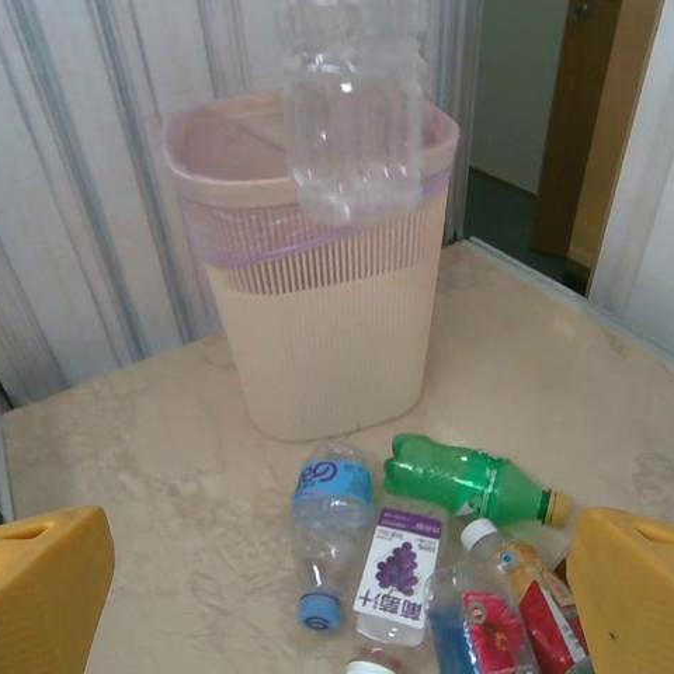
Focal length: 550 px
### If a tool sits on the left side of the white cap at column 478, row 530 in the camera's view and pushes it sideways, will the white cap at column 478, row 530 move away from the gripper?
yes

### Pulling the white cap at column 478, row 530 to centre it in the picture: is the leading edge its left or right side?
left

